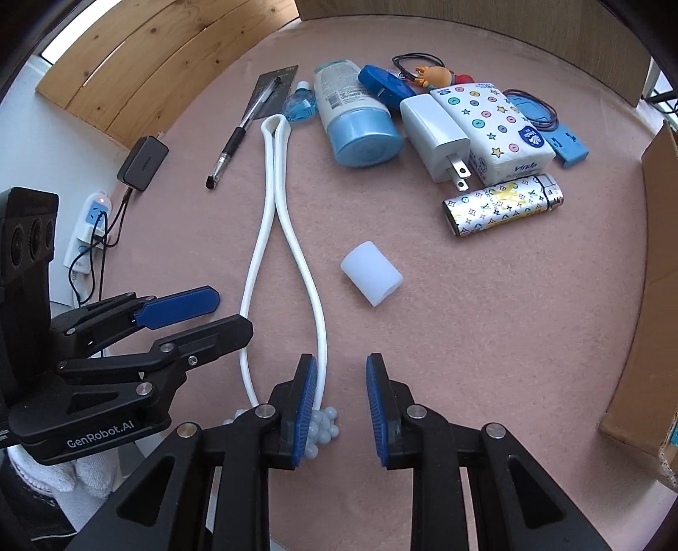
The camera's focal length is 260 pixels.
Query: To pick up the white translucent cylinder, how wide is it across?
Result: Around 2.1 centimeters
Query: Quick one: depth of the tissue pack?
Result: Around 10.8 centimeters
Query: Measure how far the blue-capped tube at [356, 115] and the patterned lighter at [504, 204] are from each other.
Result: Around 10.1 centimeters
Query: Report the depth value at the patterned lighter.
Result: Around 11.5 centimeters
